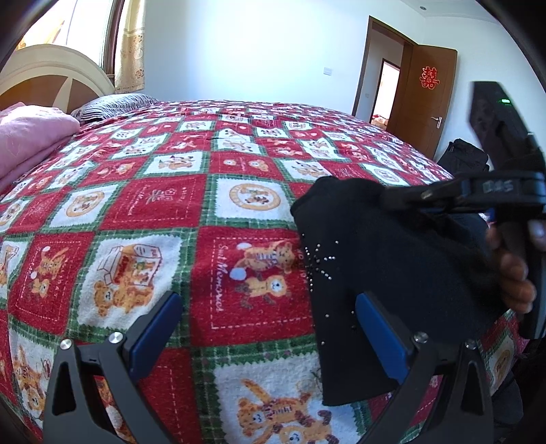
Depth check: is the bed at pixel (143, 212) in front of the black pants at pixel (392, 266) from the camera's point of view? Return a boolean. false
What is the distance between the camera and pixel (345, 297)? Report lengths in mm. It's about 116mm away.
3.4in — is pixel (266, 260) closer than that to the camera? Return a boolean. false
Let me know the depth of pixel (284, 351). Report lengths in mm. Somewhere near 103mm.
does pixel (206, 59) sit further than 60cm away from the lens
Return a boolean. true
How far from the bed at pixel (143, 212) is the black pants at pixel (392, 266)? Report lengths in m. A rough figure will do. Roughly 0.21m.
